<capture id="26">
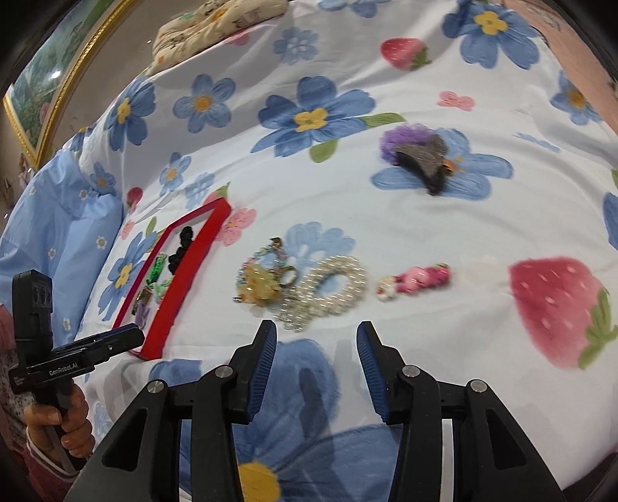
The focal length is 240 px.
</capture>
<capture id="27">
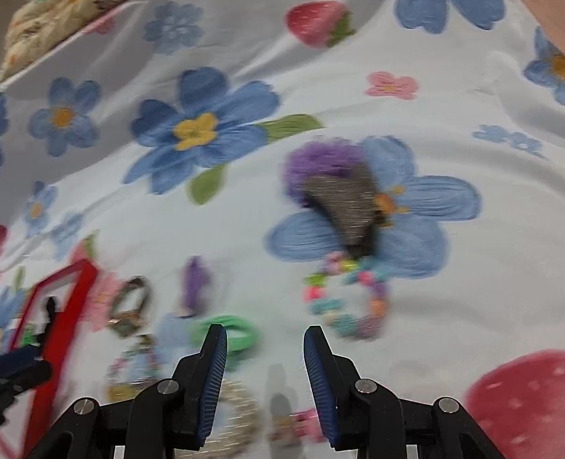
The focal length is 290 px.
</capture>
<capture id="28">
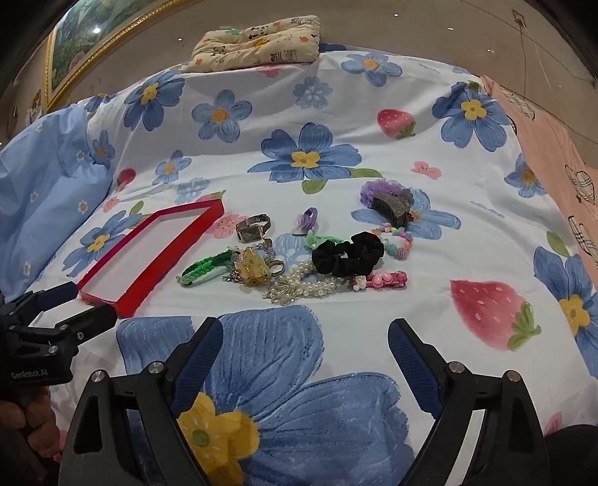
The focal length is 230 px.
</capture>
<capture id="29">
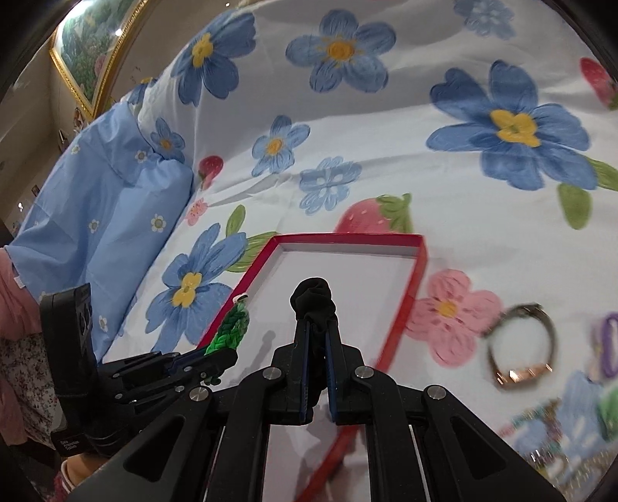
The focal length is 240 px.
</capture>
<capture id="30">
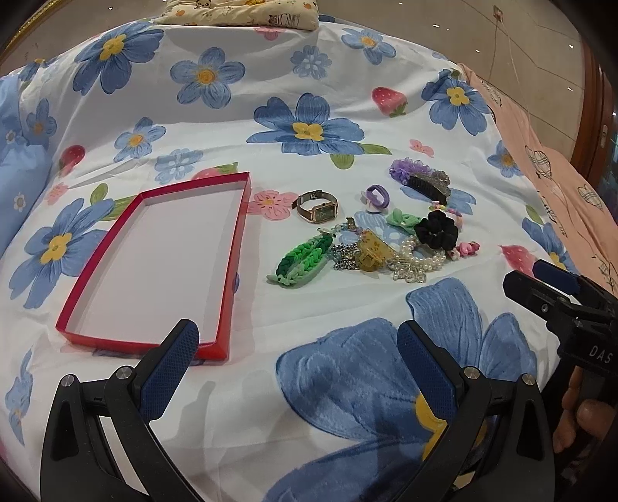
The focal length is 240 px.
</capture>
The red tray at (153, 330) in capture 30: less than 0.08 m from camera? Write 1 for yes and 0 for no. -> 0
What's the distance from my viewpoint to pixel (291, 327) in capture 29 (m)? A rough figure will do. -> Roughly 0.24 m.
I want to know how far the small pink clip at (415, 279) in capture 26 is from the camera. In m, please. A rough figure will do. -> Roughly 0.17 m.
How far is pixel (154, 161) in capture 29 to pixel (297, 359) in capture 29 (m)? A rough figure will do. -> Roughly 0.81 m.
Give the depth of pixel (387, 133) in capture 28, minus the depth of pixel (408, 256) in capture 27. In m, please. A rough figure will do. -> 0.36 m.
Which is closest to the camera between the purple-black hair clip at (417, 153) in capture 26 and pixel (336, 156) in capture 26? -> The purple-black hair clip at (417, 153) in capture 26.
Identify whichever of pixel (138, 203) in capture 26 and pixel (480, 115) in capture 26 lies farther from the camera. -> Pixel (138, 203) in capture 26.
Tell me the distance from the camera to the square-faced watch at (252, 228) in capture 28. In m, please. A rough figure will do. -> Roughly 0.33 m.
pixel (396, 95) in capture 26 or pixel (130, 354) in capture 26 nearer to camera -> Pixel (130, 354) in capture 26.
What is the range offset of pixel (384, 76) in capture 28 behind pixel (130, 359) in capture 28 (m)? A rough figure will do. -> Roughly 0.33 m.
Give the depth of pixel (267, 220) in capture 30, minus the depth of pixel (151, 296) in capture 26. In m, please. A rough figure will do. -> -0.05 m.
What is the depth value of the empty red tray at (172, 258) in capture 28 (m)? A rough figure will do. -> Roughly 0.30 m.
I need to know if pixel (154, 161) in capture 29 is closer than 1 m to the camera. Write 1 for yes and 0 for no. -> 1
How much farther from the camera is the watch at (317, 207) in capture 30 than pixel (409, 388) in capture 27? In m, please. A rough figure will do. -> 0.17 m.
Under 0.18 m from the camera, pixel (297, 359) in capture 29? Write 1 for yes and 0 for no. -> 1
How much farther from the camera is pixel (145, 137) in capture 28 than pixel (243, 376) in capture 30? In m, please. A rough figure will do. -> 0.43 m.
